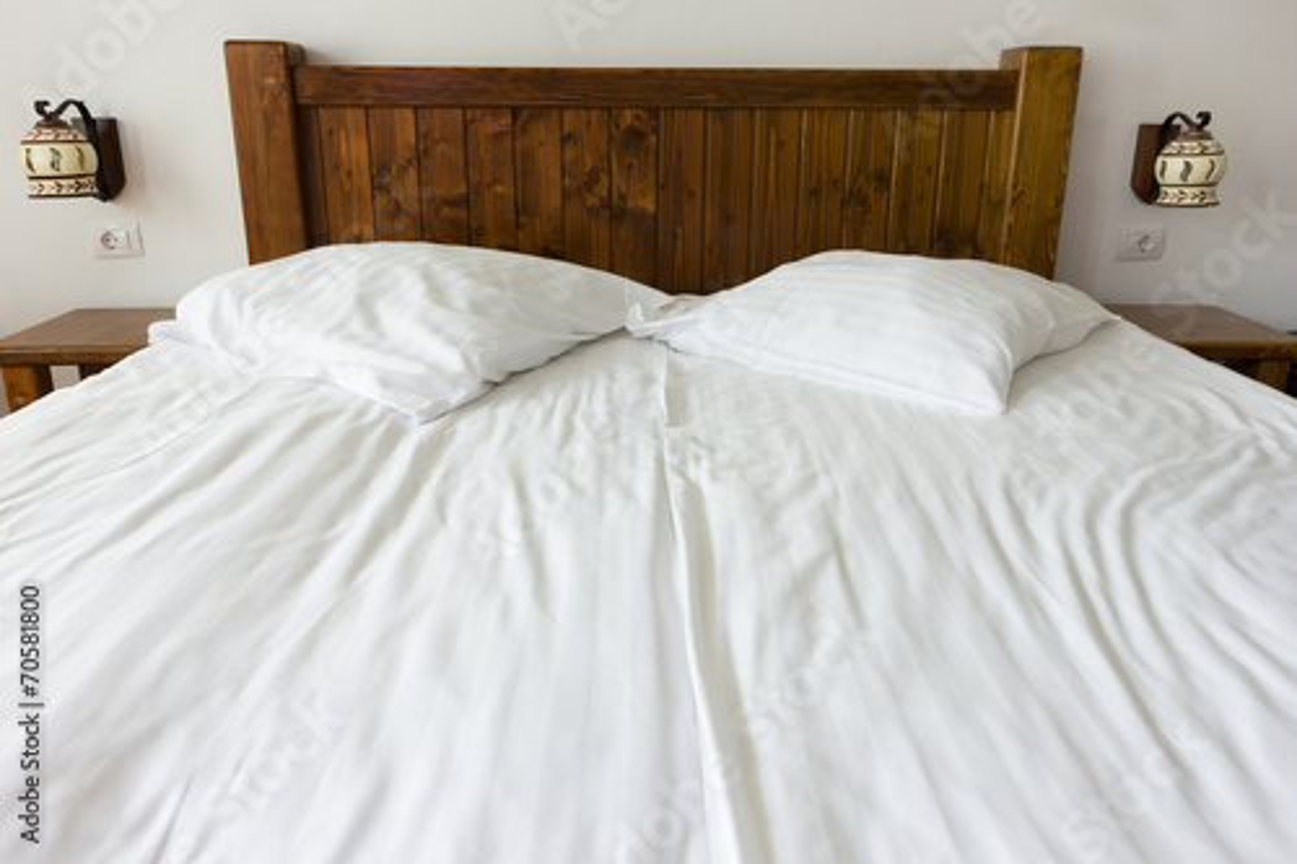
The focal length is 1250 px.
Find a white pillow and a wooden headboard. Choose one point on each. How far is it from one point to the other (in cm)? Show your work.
White pillow: pixel (408, 317), depth ≈ 190.6 cm
Wooden headboard: pixel (654, 159), depth ≈ 233.7 cm
Difference across the image ≈ 50.5 cm
Depth difference = 233.7 − 190.6 = 43.1 cm
Total distance = √(difference across the image² + depth difference²) = √(50.5² + 43.1²) = 66.4 cm
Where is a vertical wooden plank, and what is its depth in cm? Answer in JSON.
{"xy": [1038, 154], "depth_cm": 233.5}
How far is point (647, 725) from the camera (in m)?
1.211
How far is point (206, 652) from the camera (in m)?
1.282
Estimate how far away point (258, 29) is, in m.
2.307
